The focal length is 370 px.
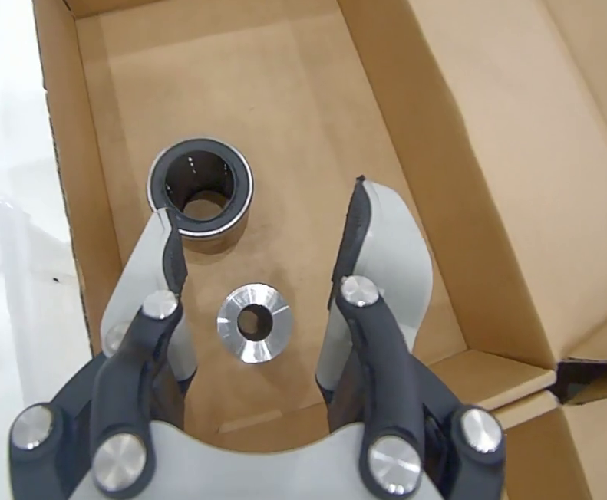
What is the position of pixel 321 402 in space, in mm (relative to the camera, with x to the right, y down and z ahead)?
(10, 92, 233)

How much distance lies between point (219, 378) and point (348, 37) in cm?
25.7

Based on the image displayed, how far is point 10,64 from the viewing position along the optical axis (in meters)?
0.228

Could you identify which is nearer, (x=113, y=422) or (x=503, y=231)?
(x=113, y=422)

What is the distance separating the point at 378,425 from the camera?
6.6cm

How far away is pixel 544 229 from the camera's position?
0.683 feet

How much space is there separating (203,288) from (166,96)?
13.6cm

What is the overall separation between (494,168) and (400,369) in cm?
16.4

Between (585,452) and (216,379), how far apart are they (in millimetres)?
195

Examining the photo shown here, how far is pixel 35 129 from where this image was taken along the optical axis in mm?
227

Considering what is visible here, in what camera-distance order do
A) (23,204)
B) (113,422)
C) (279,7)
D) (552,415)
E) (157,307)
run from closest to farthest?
(113,422) < (157,307) < (552,415) < (23,204) < (279,7)

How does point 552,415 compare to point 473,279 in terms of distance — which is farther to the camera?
point 473,279

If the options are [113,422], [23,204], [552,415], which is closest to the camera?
[113,422]

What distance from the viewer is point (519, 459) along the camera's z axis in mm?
227

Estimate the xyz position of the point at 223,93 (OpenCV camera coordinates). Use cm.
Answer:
(-5.8, -11.0, 24.6)

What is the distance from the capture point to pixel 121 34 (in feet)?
0.784

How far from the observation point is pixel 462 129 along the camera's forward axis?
0.650 ft

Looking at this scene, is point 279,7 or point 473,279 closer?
point 473,279

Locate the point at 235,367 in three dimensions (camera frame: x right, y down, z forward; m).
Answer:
(-0.043, 0.071, 0.228)

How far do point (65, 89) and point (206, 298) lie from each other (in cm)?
15.0

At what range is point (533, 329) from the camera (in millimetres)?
195

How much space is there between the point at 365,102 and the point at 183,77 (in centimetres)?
13.2

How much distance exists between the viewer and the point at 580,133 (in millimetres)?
266
